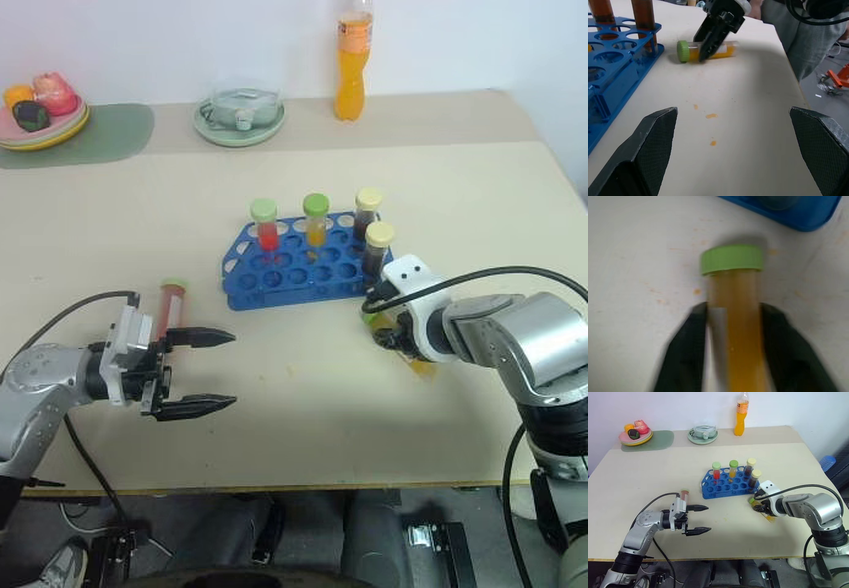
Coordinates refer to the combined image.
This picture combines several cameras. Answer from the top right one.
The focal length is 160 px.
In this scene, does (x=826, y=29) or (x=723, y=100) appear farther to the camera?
(x=826, y=29)

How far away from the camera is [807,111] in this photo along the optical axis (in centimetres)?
8.6

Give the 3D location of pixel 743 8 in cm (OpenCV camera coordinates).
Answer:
(3.7, -13.5, 24.1)

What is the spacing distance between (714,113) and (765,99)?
3.13 inches

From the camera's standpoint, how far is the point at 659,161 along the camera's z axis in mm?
73

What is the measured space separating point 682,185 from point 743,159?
0.058 meters

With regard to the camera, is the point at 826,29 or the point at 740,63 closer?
the point at 740,63

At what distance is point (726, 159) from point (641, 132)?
0.101 meters

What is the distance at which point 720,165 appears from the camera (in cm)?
14.3

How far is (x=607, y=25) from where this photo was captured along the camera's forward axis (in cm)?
24.1

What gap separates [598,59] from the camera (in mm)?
178

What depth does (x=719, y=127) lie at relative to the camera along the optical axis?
178mm

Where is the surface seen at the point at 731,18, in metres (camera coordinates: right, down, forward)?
(0.019, -0.120, 0.239)

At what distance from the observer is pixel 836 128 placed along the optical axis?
6.7 centimetres

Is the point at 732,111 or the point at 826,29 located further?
the point at 826,29

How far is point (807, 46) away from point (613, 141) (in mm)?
798

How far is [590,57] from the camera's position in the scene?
17.1cm

